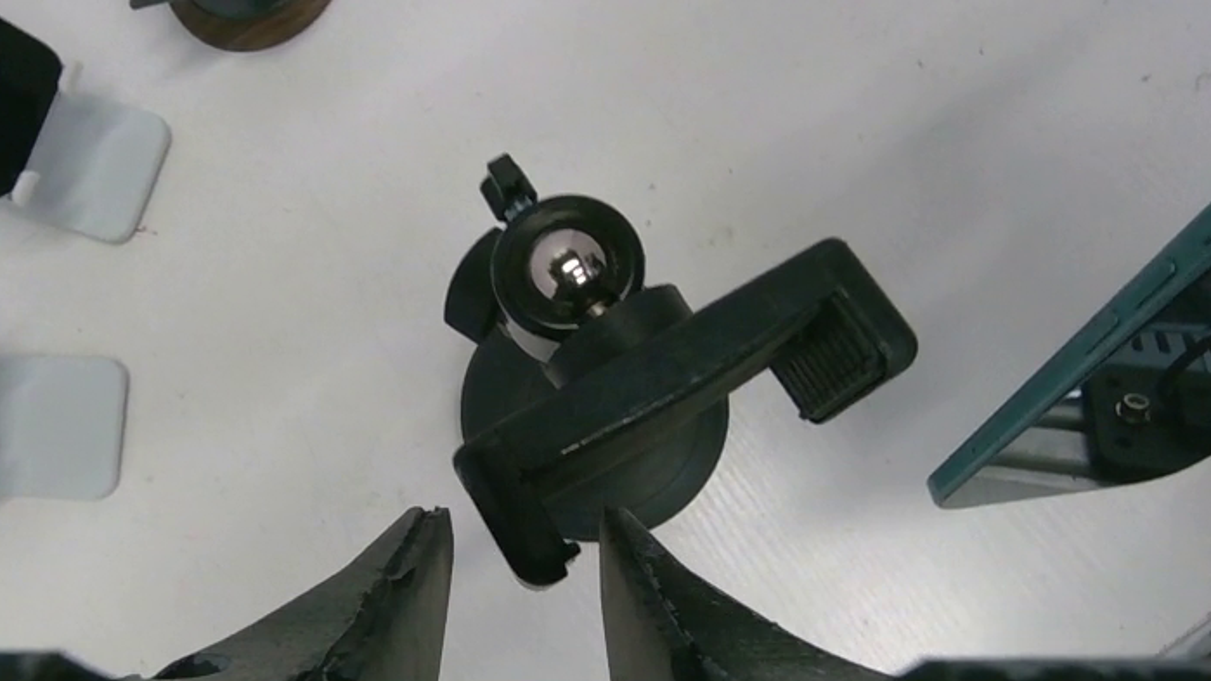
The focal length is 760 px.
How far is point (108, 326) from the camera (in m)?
0.36
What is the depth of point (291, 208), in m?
0.35
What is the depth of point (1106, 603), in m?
0.29
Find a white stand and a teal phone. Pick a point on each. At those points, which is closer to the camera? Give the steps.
White stand: at (38, 402), depth ≈ 35.7 cm
Teal phone: at (1135, 402), depth ≈ 15.1 cm
Compare the depths: 15.1 < 35.7
Closer: teal phone
